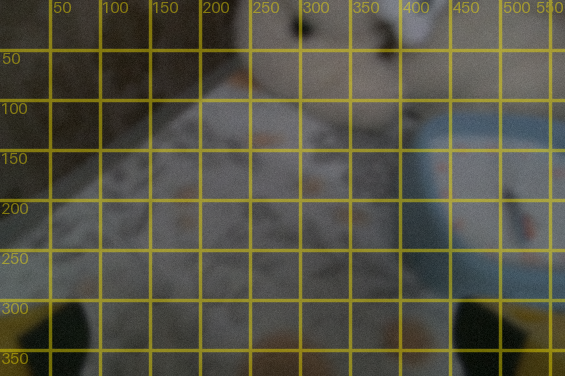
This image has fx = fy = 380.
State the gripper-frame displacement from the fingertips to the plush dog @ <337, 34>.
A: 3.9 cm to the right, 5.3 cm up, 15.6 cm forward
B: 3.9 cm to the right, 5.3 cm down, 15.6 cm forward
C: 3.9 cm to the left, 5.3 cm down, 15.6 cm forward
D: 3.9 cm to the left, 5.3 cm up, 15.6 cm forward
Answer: A
